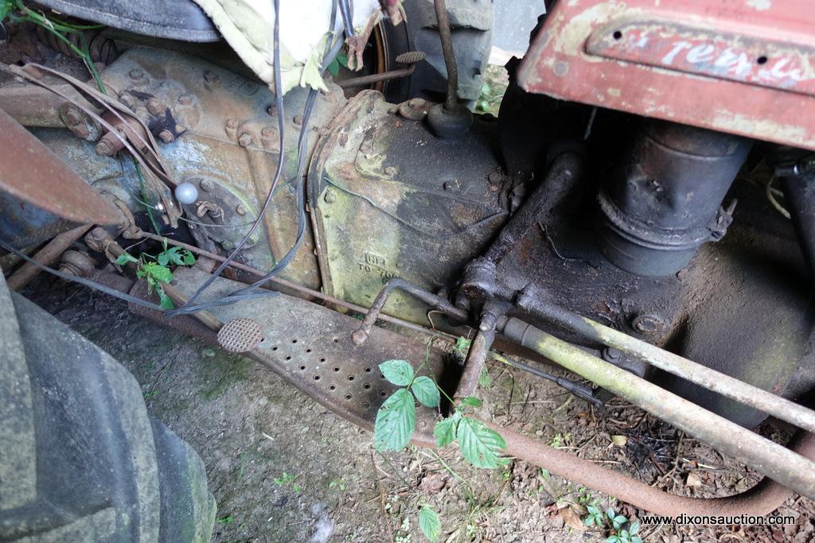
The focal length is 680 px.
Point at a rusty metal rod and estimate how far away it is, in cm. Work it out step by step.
Position in the image: (293, 285)
Opposite edges: (141, 234), (451, 336)
Size in pixels = √((451 - 141)² + (336 - 234)²) = 326 px
Actual size ≈ 64.5 cm
Depth = focal length · actual size / size in pixels = 680 · 64.5 / 326 = 134.5 cm
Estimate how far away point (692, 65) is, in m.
0.770
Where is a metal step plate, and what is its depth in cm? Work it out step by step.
Position in the image: (316, 348)
Opposite edges: (140, 282), (436, 412)
Size in pixels = √((436 - 140)² + (412 - 282)²) = 323 px
Actual size ≈ 59.4 cm
Depth = focal length · actual size / size in pixels = 680 · 59.4 / 323 = 125.1 cm
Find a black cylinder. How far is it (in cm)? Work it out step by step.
Position in the image: (668, 196)
Opposite edges: (617, 266), (715, 133)
Size in pixels = √((715 - 617)² + (266 - 133)²) = 165 px
Actual size ≈ 22.8 cm
Depth = focal length · actual size / size in pixels = 680 · 22.8 / 165 = 94.0 cm
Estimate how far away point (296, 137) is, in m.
1.220
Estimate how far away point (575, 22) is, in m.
0.798
